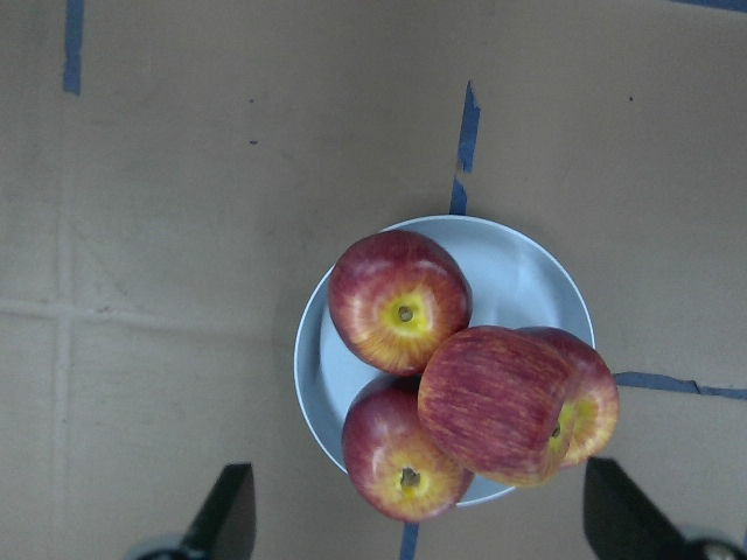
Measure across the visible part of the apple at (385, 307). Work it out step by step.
Actual size ≈ 7.0 cm
Edges: (348, 346), (444, 249)
Size in pixels = √((444 - 348)² + (346 - 249)²) = 136 px
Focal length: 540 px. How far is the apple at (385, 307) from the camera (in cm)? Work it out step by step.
Depth = focal length · actual size / size in pixels = 540 · 7.0 / 136 = 27.8 cm
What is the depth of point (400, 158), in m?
0.327
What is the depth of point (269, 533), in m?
0.364
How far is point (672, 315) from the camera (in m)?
0.346
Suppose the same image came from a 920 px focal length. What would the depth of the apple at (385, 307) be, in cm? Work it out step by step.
Depth = focal length · actual size / size in pixels = 920 · 7.0 / 136 = 47.4 cm
